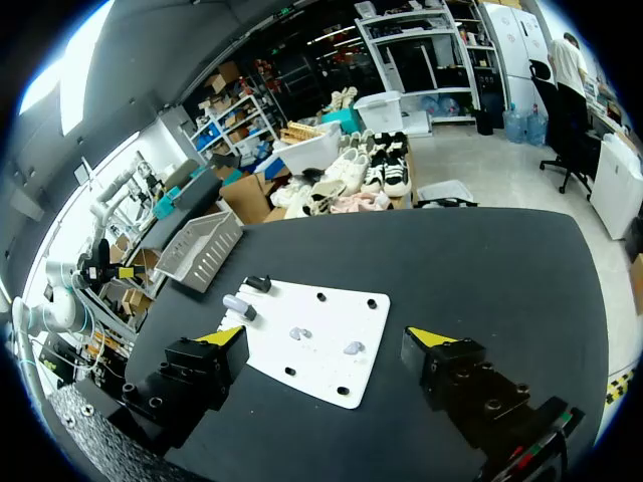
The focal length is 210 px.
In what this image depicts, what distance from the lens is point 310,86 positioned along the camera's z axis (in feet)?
9.28

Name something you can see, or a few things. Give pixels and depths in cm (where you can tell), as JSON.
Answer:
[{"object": "board", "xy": [322, 312], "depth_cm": 30.2}, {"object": "basket", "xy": [202, 246]}, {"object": "case", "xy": [236, 303], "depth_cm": 32.3}]

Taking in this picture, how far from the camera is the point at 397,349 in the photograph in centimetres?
23.0

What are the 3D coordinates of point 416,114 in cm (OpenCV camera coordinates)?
(70.7, -107.5, 129.4)

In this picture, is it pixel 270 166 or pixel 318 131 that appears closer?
pixel 318 131

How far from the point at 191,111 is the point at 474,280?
5.83m

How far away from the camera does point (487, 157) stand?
1.50 metres

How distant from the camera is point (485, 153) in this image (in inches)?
61.03

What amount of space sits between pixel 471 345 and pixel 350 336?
210 mm

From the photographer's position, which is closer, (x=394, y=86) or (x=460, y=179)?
(x=460, y=179)

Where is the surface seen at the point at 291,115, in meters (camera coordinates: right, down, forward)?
(-0.606, -2.426, 3.178)

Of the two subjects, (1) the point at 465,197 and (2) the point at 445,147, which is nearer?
(1) the point at 465,197

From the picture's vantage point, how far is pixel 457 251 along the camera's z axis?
27.9 cm

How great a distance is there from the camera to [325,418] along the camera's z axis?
203 mm

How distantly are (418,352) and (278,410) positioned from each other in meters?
0.25

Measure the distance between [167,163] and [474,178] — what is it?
5388 millimetres

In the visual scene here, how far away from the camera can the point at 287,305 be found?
336 mm

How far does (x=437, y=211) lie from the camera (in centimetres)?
34.7
